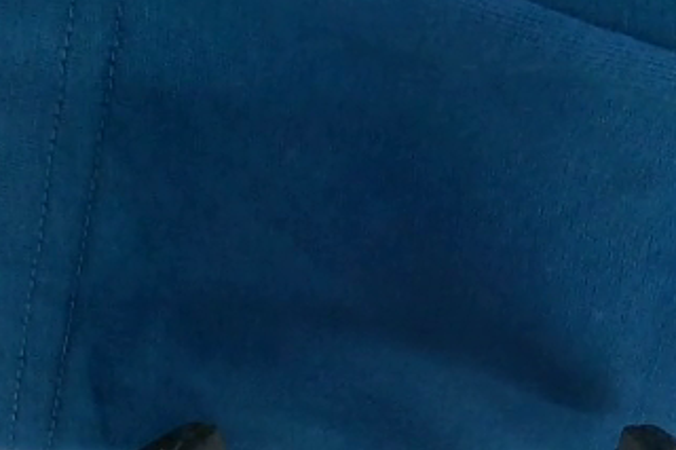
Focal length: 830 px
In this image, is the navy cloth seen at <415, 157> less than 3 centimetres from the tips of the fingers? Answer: no
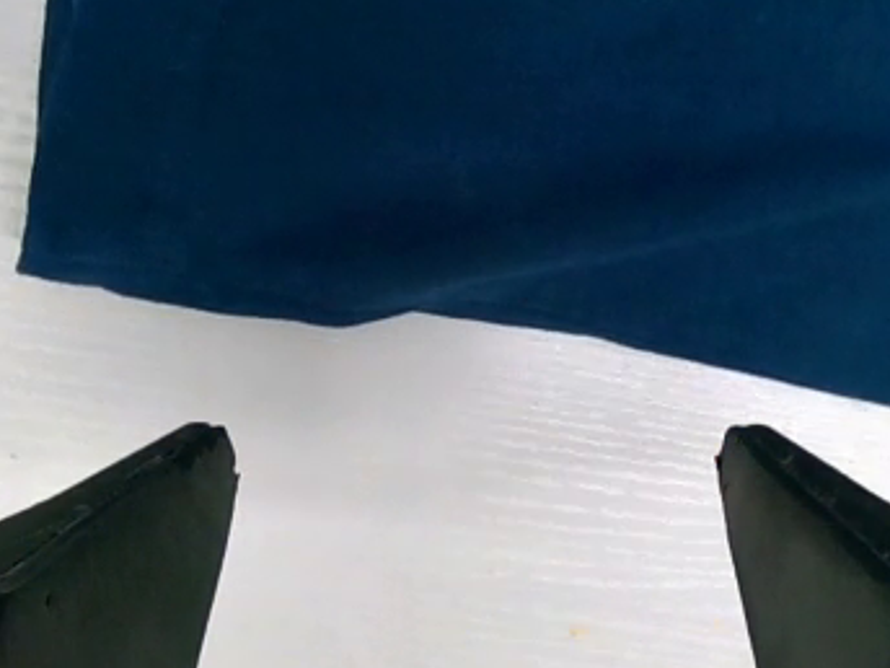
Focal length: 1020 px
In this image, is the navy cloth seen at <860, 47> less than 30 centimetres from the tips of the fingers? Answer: yes
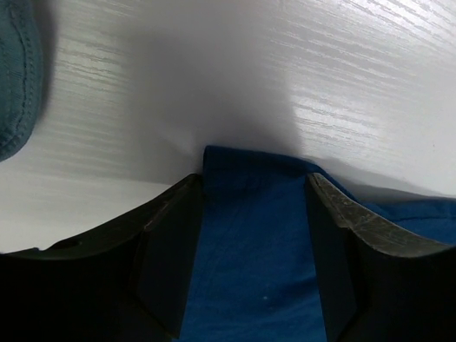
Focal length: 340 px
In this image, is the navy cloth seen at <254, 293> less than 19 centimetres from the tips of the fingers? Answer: yes
